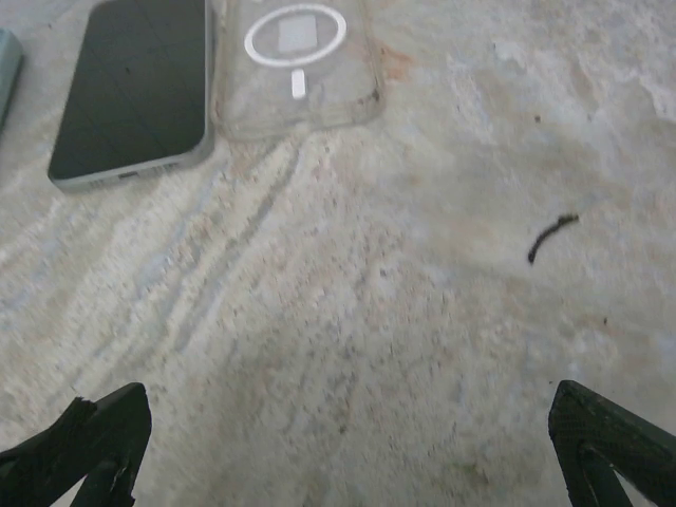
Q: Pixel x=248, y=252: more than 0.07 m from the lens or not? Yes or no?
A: Yes.
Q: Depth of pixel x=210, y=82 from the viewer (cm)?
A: Approximately 19.7 cm.
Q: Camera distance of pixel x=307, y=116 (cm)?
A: It's about 18.3 cm away.
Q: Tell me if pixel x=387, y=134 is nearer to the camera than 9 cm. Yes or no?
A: No.
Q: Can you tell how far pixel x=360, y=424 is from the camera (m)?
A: Its depth is about 0.113 m.
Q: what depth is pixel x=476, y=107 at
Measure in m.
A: The camera is 0.173 m from pixel x=476, y=107.
